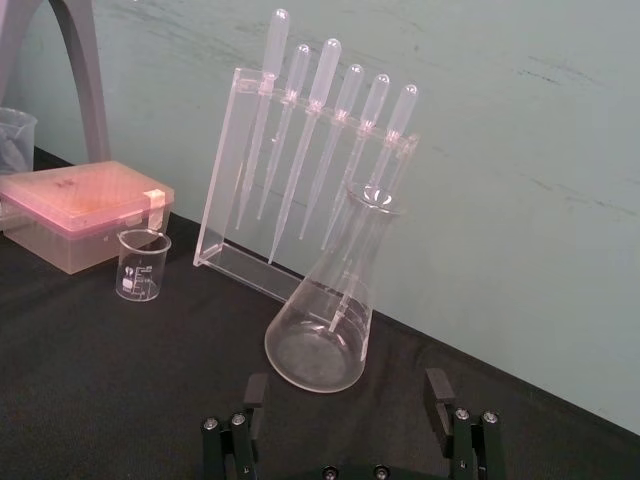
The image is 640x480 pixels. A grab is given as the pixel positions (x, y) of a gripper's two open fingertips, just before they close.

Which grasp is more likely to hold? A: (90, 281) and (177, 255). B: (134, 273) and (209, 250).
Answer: A

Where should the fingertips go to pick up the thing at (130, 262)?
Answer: [[99, 267], [179, 273]]

